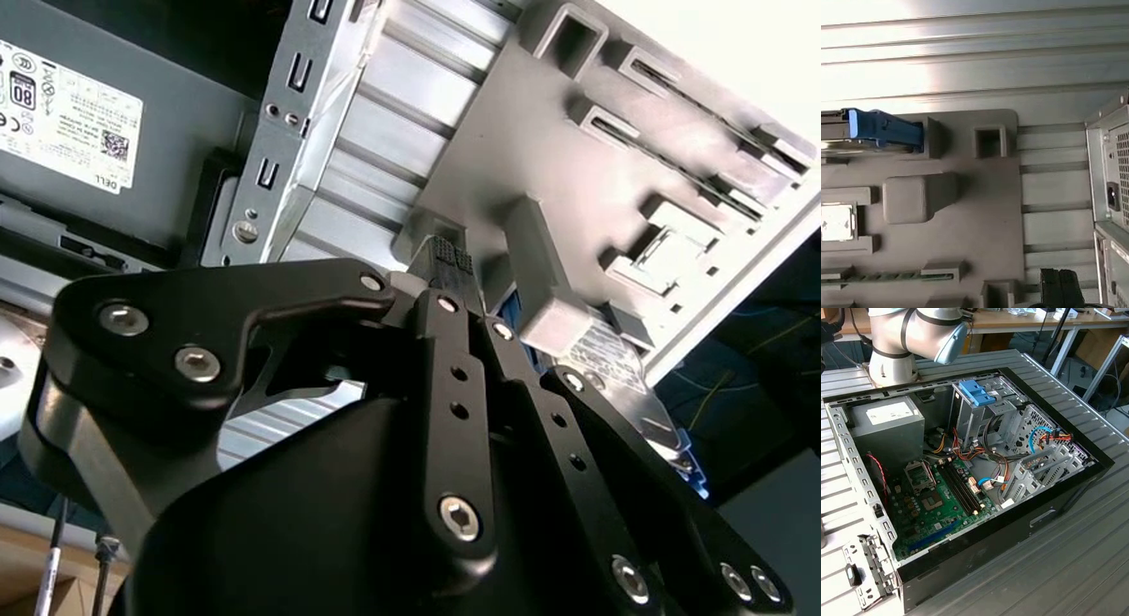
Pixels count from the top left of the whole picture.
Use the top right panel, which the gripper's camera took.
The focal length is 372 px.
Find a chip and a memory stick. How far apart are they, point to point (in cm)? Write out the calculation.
Chip: pixel (836, 223), depth ~ 35.3 cm
Memory stick: pixel (885, 277), depth ~ 35.1 cm
Offset in the image plane ~ 7.0 cm
Depth offset = 35.3 - 35.1 = 0.2 cm
Total distance = sqrt(offset in the image plane**2 + depth offset**2) = sqrt(7.0**2 + 0.2**2) = 7.0 cm
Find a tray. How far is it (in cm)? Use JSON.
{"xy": [964, 196], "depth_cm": 36.7}
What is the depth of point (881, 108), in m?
0.378
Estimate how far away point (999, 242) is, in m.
0.366
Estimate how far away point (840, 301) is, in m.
0.361
